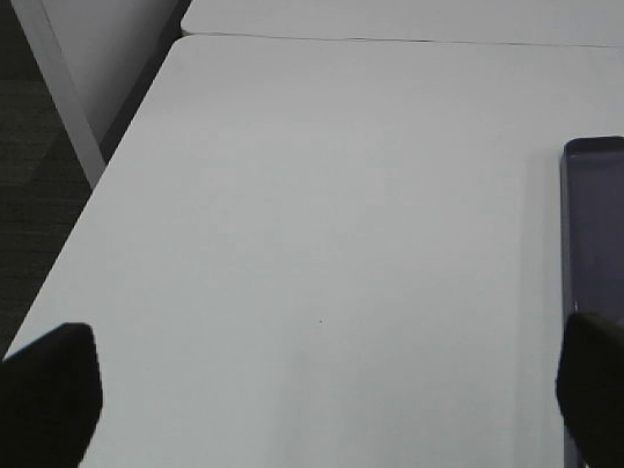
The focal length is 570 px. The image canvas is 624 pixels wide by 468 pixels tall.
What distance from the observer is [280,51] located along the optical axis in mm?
667

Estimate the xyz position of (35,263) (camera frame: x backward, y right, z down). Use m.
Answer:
(-1.351, -0.638, 0.067)

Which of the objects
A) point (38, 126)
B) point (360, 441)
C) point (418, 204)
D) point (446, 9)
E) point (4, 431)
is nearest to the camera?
point (4, 431)

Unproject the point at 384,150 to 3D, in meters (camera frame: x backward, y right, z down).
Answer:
(-0.555, 0.072, -0.082)

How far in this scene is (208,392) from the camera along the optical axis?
405 mm

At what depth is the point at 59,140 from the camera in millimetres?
1624

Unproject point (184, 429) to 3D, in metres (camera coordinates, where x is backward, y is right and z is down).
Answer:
(-0.390, -0.084, 0.129)

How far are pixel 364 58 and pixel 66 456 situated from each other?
606mm

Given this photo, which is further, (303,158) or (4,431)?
(303,158)

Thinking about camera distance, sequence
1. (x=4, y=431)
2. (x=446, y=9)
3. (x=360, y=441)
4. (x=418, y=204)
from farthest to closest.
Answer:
(x=446, y=9), (x=418, y=204), (x=360, y=441), (x=4, y=431)

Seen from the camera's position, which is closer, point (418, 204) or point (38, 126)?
point (418, 204)

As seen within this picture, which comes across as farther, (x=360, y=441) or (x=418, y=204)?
(x=418, y=204)

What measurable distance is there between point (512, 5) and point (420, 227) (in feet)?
1.306

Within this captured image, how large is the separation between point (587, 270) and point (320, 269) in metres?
0.212

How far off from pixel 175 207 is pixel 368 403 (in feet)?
0.801

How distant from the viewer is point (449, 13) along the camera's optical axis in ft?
2.323

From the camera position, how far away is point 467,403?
39.3cm

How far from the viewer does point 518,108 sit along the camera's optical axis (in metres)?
0.590

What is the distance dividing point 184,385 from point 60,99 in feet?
1.092

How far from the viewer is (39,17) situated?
511 mm

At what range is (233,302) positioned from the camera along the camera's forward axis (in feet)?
1.477

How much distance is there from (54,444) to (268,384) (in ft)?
1.017

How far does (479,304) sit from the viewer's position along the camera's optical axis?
0.442 meters
